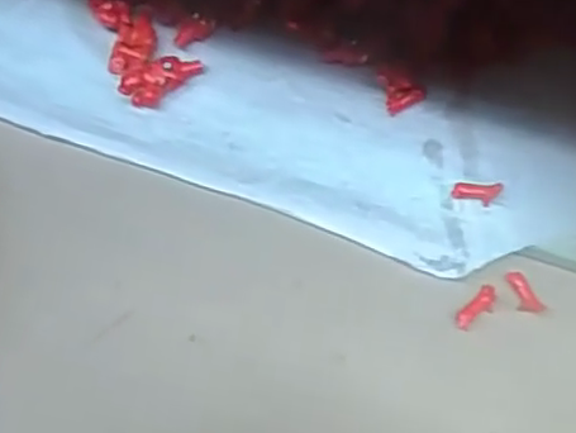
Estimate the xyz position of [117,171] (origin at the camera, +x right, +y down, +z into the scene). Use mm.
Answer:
(-85, -22, 412)

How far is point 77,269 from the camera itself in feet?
1.289

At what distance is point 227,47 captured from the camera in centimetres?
42.0

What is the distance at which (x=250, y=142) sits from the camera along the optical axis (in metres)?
0.403

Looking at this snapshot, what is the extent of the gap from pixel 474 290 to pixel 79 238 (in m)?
0.190

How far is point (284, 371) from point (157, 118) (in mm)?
146

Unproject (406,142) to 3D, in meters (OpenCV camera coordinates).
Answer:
(0.058, -0.036, 0.387)

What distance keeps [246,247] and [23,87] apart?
150 mm

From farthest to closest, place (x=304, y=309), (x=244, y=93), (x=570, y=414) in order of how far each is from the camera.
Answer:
(x=244, y=93) > (x=304, y=309) > (x=570, y=414)

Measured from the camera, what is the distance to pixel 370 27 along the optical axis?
402mm

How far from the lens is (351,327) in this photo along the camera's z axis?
0.364 m

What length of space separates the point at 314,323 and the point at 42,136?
0.570ft

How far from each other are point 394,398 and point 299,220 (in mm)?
97

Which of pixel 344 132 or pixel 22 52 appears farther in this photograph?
pixel 22 52

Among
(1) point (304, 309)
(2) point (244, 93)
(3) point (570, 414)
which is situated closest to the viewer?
(3) point (570, 414)

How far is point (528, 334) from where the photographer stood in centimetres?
35.4

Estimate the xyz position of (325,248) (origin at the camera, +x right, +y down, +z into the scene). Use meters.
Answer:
(0.018, 0.015, 0.382)

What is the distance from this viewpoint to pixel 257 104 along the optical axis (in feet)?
1.340

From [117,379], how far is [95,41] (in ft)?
0.587

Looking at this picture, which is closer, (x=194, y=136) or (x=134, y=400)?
(x=134, y=400)

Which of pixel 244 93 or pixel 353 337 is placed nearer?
pixel 353 337

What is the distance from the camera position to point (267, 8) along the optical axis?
42.0 cm

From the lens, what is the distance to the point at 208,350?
1.221 feet
